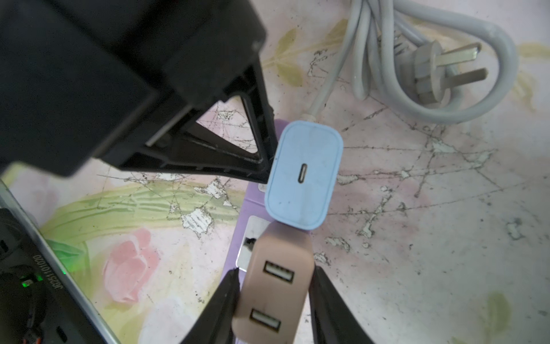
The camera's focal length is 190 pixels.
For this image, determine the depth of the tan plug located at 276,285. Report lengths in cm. approx. 7.6 centimeters
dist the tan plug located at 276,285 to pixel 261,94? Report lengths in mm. approx. 70 millimeters
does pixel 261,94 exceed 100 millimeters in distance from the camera nope
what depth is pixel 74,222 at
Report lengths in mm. approx. 197 millimeters
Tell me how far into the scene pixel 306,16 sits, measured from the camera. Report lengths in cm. approx. 17.0 centimeters
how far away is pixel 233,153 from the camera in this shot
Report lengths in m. approx. 0.102 meters
